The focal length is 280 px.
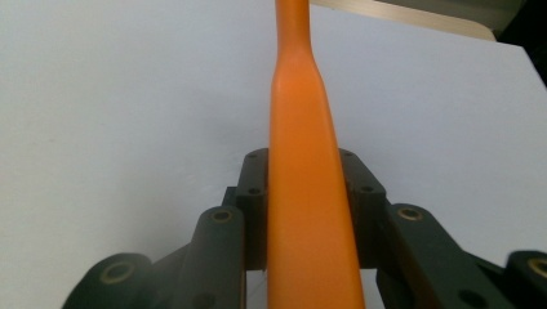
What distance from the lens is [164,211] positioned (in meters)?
0.145

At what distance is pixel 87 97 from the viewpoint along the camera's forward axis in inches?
7.55

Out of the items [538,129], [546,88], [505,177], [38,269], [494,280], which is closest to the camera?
[494,280]

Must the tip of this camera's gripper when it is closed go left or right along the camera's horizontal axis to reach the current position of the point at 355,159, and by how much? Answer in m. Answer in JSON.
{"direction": "right", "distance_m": 0.020}

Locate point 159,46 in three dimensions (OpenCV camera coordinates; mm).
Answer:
(-96, -91, 236)

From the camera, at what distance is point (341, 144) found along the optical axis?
0.184 meters

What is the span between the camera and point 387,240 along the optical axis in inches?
2.70

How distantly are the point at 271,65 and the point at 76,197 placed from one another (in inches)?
6.54

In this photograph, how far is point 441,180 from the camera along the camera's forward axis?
0.569ft

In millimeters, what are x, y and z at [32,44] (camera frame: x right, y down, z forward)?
(-193, -88, 224)

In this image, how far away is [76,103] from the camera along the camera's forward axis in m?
0.187

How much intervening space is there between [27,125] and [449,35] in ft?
1.236

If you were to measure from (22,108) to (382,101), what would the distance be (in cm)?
25.0

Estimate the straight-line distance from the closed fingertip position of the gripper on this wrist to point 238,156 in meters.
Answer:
0.067

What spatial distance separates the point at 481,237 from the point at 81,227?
208 mm

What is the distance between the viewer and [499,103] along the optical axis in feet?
0.748

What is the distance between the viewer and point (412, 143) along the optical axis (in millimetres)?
191

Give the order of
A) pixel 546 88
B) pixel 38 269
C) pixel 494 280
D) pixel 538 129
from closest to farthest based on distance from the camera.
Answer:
1. pixel 494 280
2. pixel 38 269
3. pixel 538 129
4. pixel 546 88

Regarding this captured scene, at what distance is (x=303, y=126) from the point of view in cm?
9.4

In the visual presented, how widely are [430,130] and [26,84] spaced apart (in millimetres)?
287

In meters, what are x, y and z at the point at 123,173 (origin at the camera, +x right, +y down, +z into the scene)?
(-0.084, 0.011, 0.157)

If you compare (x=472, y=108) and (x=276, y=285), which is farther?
(x=472, y=108)

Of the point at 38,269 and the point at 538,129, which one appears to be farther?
the point at 538,129

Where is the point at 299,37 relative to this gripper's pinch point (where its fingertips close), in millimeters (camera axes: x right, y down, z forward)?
(4, -62, 22)

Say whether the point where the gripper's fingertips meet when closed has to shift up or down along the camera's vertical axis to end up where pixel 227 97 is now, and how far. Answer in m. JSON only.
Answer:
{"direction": "up", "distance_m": 0.048}

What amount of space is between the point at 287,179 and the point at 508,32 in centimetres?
139.7

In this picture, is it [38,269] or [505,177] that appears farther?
[505,177]
